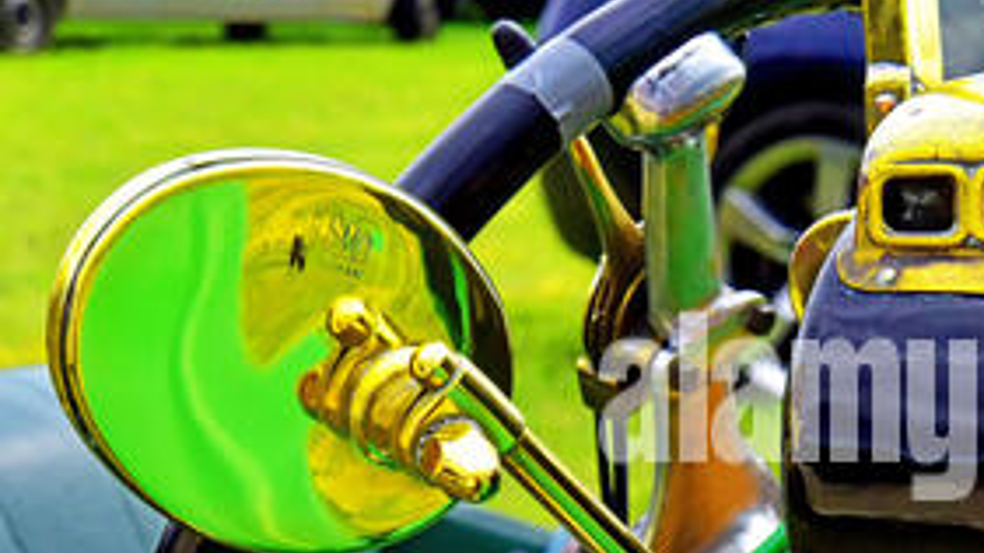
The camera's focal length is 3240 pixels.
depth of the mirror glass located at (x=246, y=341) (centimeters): 81.5
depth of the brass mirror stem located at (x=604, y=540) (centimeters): 89.1
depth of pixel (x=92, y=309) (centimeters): 78.7
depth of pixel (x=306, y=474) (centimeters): 83.8
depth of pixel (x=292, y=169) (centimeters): 81.0
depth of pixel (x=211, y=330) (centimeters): 80.8
